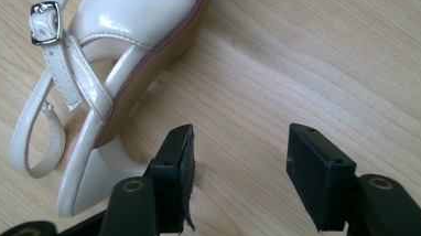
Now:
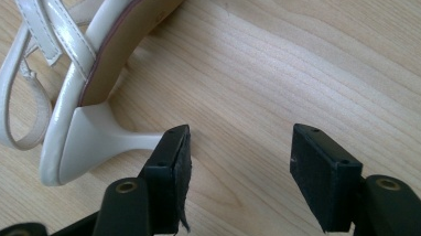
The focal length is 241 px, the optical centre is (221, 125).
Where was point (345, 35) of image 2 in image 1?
[345, 75]
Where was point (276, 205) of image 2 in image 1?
out of view
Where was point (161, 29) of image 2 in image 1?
[171, 63]
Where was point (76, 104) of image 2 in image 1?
[93, 146]
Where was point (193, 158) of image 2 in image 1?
[197, 188]
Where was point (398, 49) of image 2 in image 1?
[395, 90]
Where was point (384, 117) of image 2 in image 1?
[379, 155]
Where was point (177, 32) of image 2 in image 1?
[186, 66]
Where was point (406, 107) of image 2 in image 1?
[401, 146]
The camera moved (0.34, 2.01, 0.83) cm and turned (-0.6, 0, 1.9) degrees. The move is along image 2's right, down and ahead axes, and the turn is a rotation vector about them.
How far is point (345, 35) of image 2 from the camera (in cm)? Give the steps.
In image 1: (345, 75)
Lens distortion: small
With the camera's turn undone = (345, 75) rotated by (0.6, 0, -1.9) degrees = (344, 68)
Disparity in y = 68 - 35 = 33 px
Pixels from centre = 68 - 125 = -57 px
Depth = (focal length * move down - pixels from centre * move ahead) / disparity = (241 * 2.01 - (-57) * 0.83) / 33 = (484.41 - (-47.31)) / 33 = 531.72 / 33 = 16.1 cm
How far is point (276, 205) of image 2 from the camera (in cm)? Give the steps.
In image 1: out of view, so can't triangulate
Depth ≈ 14.6 cm
